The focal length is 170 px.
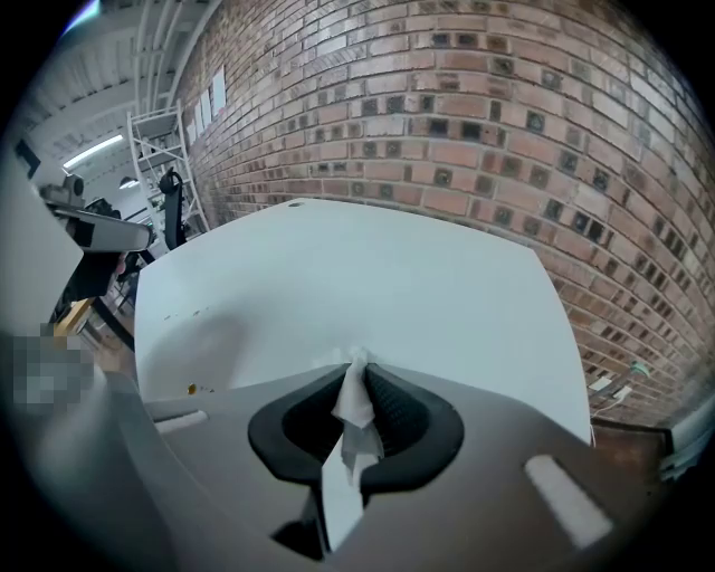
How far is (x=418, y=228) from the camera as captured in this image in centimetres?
35.1

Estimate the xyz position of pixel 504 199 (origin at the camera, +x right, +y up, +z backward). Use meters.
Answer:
(0.340, 0.193, -0.301)

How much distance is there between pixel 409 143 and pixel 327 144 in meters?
0.270

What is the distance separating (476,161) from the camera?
29.3 centimetres

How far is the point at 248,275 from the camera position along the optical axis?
0.717 feet

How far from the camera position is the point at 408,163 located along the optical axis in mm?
381

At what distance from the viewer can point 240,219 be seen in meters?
0.449

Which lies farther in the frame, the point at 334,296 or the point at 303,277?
the point at 303,277

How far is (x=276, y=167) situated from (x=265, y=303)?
2.415ft

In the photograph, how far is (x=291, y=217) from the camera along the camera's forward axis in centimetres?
41.9

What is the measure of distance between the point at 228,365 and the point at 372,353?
0.421ft

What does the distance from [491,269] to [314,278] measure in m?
0.269

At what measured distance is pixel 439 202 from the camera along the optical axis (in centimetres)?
39.6

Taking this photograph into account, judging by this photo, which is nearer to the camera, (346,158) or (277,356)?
(277,356)

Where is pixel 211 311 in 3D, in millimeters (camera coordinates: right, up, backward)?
(-179, -36, -163)

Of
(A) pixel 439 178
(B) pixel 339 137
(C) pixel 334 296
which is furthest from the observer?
(B) pixel 339 137

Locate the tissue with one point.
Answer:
[354,403]

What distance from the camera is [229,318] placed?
0.513ft
